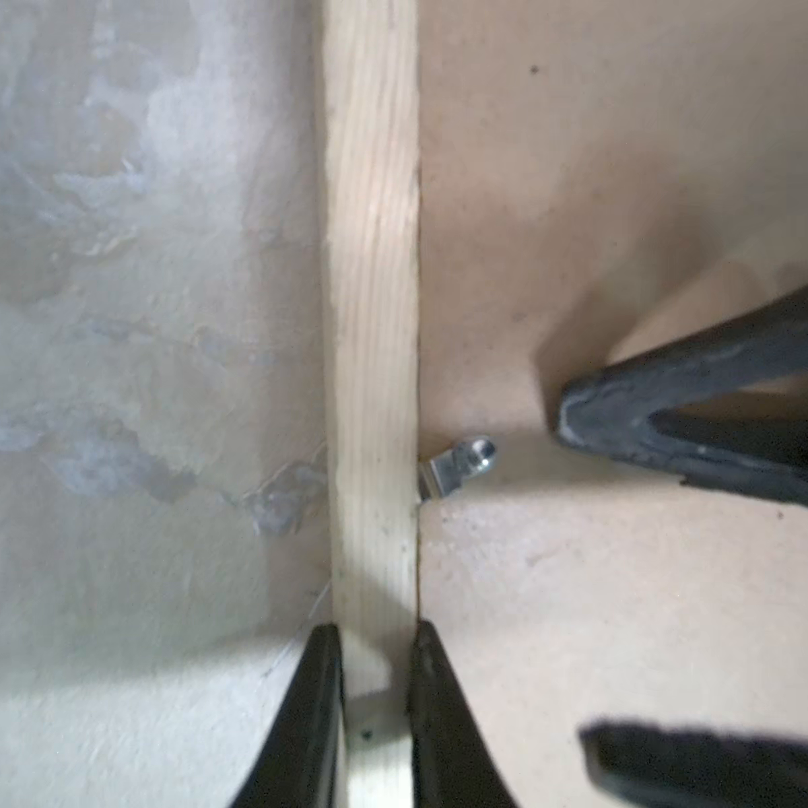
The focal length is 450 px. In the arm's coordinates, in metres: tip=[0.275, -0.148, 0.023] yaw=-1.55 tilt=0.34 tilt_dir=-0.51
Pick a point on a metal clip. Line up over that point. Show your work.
Metal clip: at (458, 465)
Where the gripper would land: (369, 651)
Error right in the image: about 0.021 m
Error up in the image: about 0.035 m
Image right, in the arm's axes = (cos(yaw), sin(yaw)) = (cos(-1.55), sin(-1.55)) = (0.021, -1.000)
Image up, in the arm's axes = (-sin(yaw), cos(yaw)) = (1.000, 0.021)
Move = error right * image right + error up * image up = 0.021 * (0.021, -1.000) + 0.035 * (1.000, 0.021) = (0.035, -0.020) m
Target = tip + move = (0.275, -0.148) + (0.035, -0.020) = (0.310, -0.168) m
Distance to move = sqrt(0.035^2 + (-0.020)^2) = 0.040 m
Lined up already (within 0.02 m)? 0.040 >= 0.02, so no
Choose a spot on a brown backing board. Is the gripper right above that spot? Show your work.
Brown backing board: at (732, 630)
Where the gripper would land: (369, 651)
Error right in the image: about 0.099 m
Error up in the image: about -0.013 m (measured parallel to the ground, though from here the point appears above the landing spot)
Image right, in the arm's axes = (cos(yaw), sin(yaw)) = (cos(-1.55), sin(-1.55)) = (0.021, -1.000)
Image up, in the arm's axes = (-sin(yaw), cos(yaw)) = (1.000, 0.021)
Move = error right * image right + error up * image up = 0.099 * (0.021, -1.000) + (-0.013) * (1.000, 0.021) = (-0.011, -0.099) m
Target = tip + move = (0.275, -0.148) + (-0.011, -0.099) = (0.264, -0.247) m
Distance to move = sqrt((-0.011)^2 + (-0.099)^2) = 0.100 m
Lined up (within 0.02 m)? 0.100 >= 0.02, so no
